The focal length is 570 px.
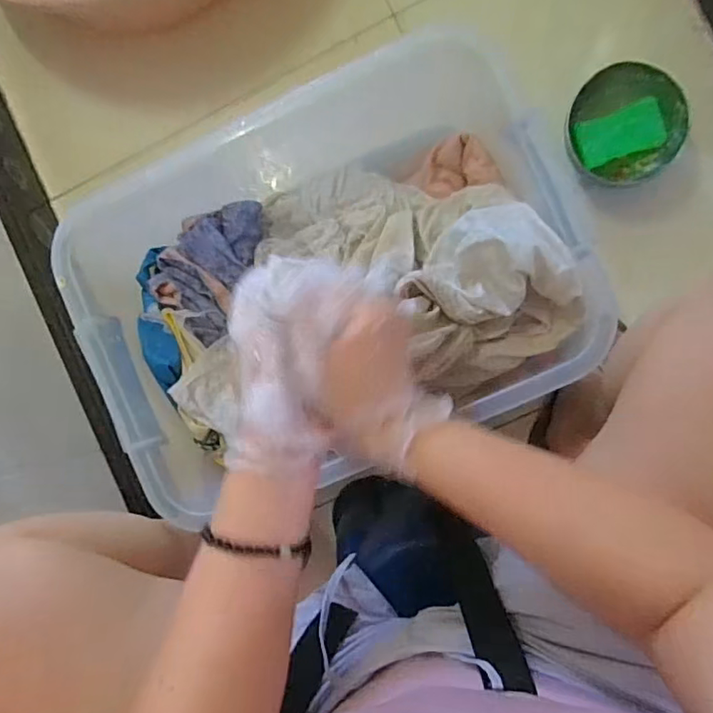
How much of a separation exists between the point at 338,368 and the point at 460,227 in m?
0.264

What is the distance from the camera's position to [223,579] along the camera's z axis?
320 millimetres

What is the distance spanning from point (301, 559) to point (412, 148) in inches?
18.74

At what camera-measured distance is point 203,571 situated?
32.4 centimetres

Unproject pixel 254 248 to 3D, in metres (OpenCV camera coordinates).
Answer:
(-0.119, -0.126, 0.673)

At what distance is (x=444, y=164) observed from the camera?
24.31 inches

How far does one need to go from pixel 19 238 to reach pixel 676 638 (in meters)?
0.855

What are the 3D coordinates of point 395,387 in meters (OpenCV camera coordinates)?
(0.024, 0.019, 0.338)

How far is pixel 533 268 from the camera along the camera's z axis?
49.6cm

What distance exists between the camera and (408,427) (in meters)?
0.333

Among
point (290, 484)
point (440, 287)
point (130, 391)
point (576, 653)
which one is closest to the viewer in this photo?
point (290, 484)

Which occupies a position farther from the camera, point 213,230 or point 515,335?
point 213,230

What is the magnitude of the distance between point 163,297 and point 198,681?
41.9 centimetres

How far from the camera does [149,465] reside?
0.548m

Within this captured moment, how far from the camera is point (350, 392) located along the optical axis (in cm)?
33.2

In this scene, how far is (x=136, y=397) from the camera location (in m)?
0.576

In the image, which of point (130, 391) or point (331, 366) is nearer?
point (331, 366)

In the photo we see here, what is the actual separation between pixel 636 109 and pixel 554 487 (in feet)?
2.006

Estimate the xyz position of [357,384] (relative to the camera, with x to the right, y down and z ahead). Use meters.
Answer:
(0.001, 0.017, 0.331)

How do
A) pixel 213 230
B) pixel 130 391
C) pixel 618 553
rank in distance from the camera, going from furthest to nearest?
pixel 213 230 > pixel 130 391 > pixel 618 553

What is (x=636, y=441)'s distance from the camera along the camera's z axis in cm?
37.4

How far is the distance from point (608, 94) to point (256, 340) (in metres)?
0.628
